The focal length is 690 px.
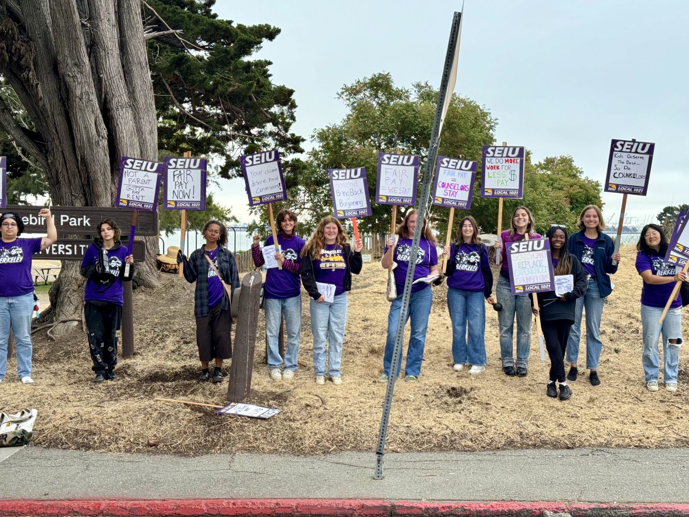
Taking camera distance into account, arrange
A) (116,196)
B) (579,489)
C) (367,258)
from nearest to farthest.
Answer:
(579,489) → (116,196) → (367,258)

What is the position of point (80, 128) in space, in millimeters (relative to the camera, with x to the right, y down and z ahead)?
(-4215, -2072, 11018)

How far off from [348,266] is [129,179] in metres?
3.15

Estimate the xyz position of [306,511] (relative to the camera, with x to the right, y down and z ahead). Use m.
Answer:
(-0.26, 1.74, 4.72)

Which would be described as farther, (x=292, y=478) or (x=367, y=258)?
(x=367, y=258)

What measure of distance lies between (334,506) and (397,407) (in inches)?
88.5

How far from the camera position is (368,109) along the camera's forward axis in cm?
2883

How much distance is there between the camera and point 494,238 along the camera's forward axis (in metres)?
14.9

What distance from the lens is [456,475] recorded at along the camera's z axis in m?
5.30

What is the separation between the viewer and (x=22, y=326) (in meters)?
7.71

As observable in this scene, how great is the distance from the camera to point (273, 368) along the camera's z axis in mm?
7865

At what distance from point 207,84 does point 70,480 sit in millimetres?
12512

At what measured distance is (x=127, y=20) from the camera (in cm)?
1223

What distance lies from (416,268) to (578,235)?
186 centimetres

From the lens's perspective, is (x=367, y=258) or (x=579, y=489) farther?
(x=367, y=258)

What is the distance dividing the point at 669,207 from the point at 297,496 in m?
36.5

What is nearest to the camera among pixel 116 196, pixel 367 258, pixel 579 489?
pixel 579 489

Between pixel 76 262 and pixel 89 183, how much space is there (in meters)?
1.36

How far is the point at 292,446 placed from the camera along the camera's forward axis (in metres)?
5.90

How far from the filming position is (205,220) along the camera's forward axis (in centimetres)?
4125

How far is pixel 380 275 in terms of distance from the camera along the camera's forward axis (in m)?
14.6

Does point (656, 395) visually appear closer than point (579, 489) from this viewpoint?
No

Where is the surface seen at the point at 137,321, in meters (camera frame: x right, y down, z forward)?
(-3.19, 0.97, 10.58)
